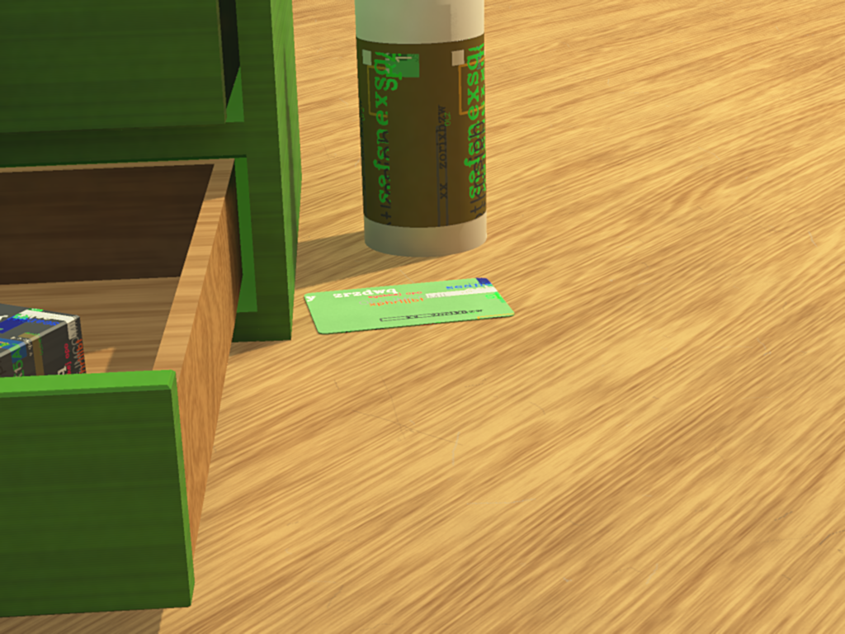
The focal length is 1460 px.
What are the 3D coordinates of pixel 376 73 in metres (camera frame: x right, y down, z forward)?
(-0.022, -0.115, 0.694)

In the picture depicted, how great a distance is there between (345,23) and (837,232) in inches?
31.33

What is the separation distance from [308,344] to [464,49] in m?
0.174

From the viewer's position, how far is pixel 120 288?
632 millimetres

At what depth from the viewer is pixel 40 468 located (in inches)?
14.54

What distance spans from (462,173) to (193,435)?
1.024ft

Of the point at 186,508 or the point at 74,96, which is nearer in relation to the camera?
the point at 186,508

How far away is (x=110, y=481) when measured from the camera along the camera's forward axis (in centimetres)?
37.2

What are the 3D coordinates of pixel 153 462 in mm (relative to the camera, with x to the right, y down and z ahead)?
(-68, 37, 371)

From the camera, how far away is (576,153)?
2.983 ft

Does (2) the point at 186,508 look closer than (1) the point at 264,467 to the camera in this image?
Yes

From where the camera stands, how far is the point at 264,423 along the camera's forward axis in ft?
1.748

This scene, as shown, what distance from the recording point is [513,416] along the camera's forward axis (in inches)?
20.99

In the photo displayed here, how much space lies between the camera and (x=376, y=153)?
0.708m

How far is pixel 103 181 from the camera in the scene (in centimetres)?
62.8

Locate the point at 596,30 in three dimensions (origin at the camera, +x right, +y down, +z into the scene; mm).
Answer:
(162, -267, 1358)

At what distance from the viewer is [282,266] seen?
0.602m

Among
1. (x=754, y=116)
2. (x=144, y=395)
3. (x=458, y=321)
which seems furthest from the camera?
(x=754, y=116)

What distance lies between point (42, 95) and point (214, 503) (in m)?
0.187

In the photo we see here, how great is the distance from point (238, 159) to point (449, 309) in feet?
0.869

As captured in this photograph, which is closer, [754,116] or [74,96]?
[74,96]

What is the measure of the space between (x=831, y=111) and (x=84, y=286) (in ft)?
1.893

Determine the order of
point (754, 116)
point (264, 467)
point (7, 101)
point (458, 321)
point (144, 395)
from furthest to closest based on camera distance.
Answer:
1. point (754, 116)
2. point (458, 321)
3. point (7, 101)
4. point (264, 467)
5. point (144, 395)
